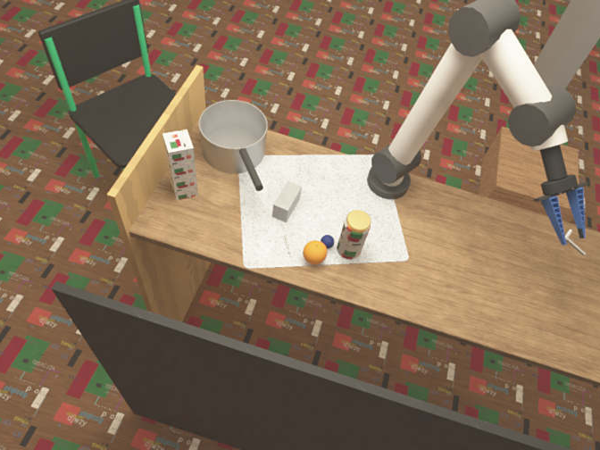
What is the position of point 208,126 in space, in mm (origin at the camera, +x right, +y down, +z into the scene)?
(-283, -306, 1596)

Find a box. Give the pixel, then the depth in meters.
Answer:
(181, 164), 1.368 meters

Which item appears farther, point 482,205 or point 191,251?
point 482,205

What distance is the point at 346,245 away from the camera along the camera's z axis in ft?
4.491

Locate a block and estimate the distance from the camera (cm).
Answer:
(287, 201), 144.4 cm

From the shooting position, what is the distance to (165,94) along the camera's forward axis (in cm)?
238.5

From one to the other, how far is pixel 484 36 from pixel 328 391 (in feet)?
2.719

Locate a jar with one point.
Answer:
(354, 234)

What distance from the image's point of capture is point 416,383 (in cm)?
220.4

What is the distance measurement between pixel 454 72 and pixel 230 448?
1606mm

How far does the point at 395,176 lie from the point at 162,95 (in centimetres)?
136.9

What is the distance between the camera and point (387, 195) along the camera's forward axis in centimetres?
154.2

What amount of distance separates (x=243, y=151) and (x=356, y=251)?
1.406 feet

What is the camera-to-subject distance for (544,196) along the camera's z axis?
44.58 inches

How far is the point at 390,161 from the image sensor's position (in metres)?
1.443

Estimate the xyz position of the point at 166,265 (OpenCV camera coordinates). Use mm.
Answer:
(-468, 143, 1815)

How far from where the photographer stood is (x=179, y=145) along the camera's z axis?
4.362 feet

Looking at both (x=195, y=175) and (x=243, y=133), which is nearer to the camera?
(x=195, y=175)

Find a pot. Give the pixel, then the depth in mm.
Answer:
(234,133), 1645 mm

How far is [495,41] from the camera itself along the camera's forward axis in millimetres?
1032
